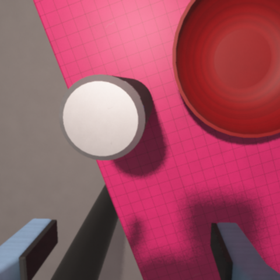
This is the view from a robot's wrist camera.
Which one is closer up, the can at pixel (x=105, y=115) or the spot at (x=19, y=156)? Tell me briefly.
The nearer one is the can at pixel (x=105, y=115).

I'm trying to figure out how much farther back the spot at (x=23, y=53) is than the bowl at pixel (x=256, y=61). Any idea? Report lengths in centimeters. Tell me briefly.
Just about 81.9 cm.

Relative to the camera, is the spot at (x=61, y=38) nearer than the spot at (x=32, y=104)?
yes

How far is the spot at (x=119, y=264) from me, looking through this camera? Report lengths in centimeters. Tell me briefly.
125.2 cm, roughly.

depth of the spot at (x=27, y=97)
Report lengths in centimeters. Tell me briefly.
The camera is 112.2 cm from the spot at (x=27, y=97).

